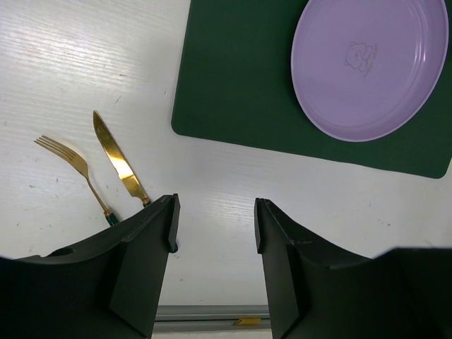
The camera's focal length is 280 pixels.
How far ahead of the fingertips, along the gripper's axis, is the plate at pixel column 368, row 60? Approx. 24.3cm.
From the jaws, how far left or right is the plate? Right by 18.0cm.
Along the gripper's forward direction, how far do the fingertips have left to the fork? Approx. 11.7cm.
How far does the arm still need to advance before the fingertips are even with the gold blade? Approx. 11.7cm.
